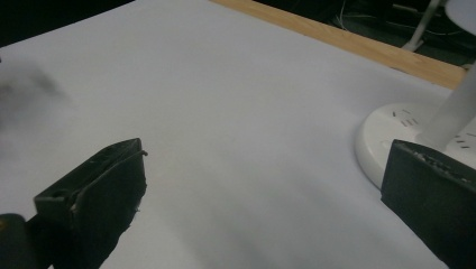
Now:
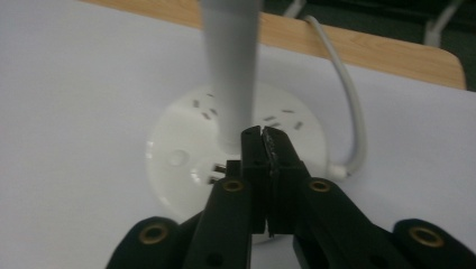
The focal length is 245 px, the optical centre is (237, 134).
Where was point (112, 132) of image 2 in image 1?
[315, 120]
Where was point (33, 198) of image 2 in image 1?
[270, 148]
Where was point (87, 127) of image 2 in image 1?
[296, 112]
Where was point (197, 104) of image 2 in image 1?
[394, 114]
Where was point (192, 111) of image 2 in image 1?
[393, 118]
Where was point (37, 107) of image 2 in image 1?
[260, 92]
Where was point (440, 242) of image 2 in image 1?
on the gripper
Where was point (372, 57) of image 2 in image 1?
out of view
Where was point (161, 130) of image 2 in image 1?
[371, 125]
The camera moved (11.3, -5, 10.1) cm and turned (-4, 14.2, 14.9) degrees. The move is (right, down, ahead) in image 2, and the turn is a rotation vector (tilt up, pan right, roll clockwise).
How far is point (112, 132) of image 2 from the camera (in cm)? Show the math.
In image 1: (315, 120)
Lens distortion: small
Corrected for the turn = (315, 120) rotated by (4, -14.2, -14.9) degrees = (245, 93)
Disparity in x = 245 − 112 = 133 px
Pixels from centre = 245 − 237 = 8 px
Depth = (focal length × move right − pixels from centre × move ahead) / disparity = (245 × 11.3 − 8 × 10.1) / 133 = (2768.5 − 80.8) / 133 = 2687.7 / 133 = 20.2 cm
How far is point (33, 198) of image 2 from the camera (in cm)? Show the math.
In image 1: (270, 148)
Lens distortion: small
Corrected for the turn = (270, 148) rotated by (4, -14.2, -14.9) degrees = (210, 130)
Disparity in x = 210 − 33 = 177 px
Pixels from centre = 210 − 237 = -27 px
Depth = (focal length × move right − pixels from centre × move ahead) / disparity = (245 × 11.3 − (-27) × 10.1) / 177 = (2768.5 − (-272.7)) / 177 = 3041.2 / 177 = 17.2 cm
